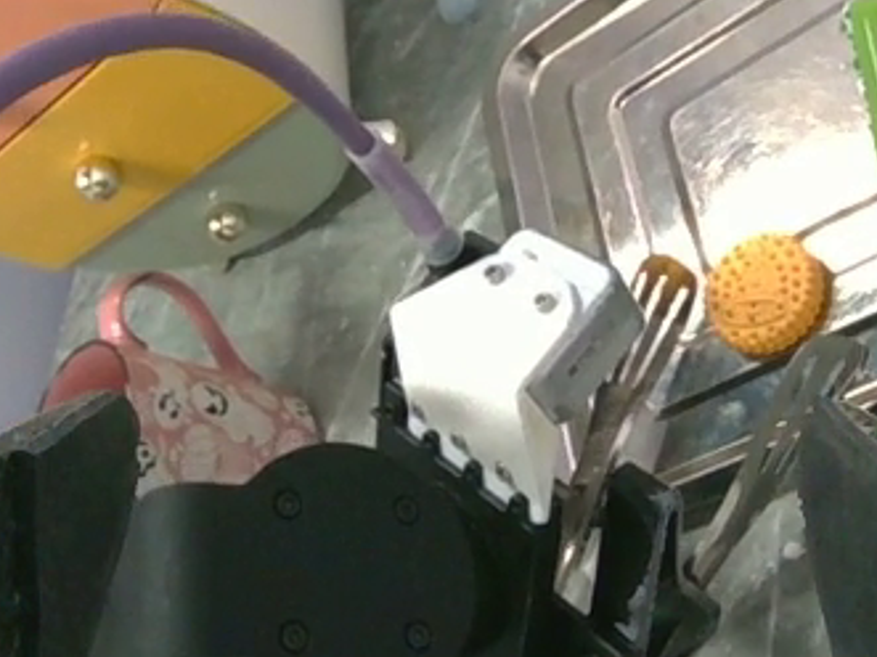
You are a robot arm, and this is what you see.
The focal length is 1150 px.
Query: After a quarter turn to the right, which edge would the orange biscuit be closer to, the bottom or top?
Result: Bottom.
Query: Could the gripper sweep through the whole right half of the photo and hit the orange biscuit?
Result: Yes.
